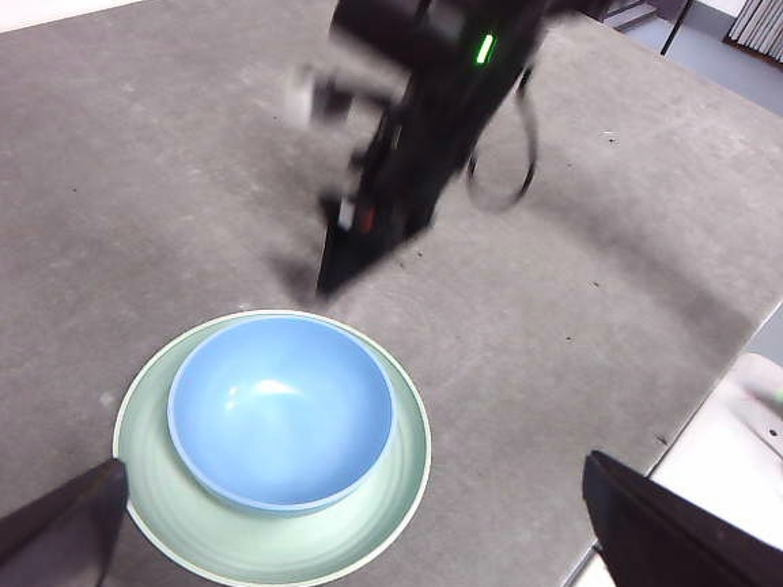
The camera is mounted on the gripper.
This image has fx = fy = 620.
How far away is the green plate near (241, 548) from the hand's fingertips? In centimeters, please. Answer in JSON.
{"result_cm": 27.7}

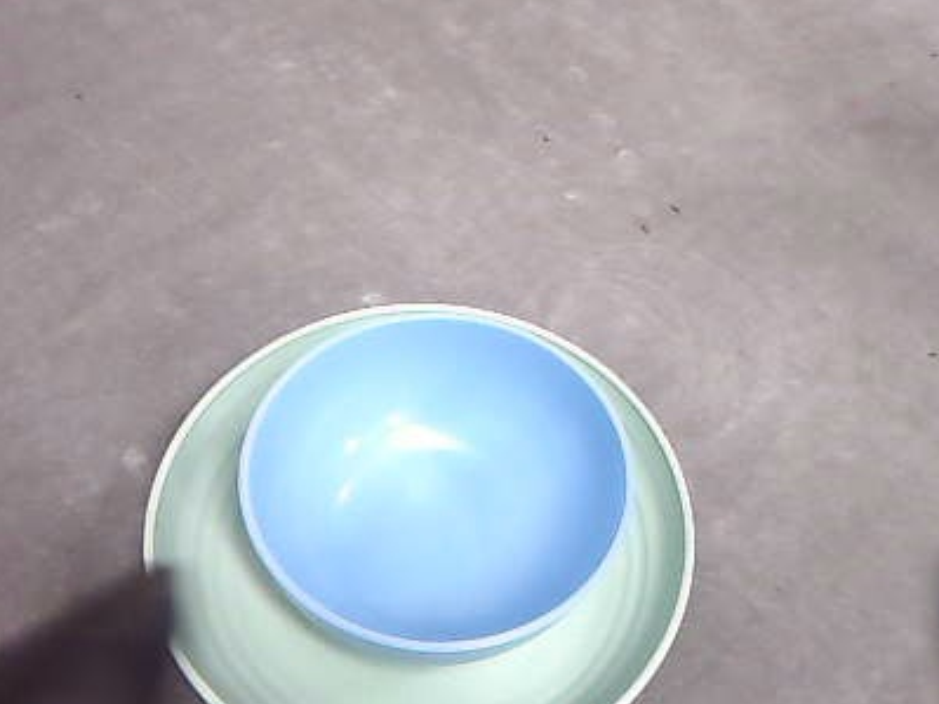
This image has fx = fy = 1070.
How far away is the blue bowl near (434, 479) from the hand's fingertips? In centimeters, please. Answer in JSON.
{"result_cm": 32.3}

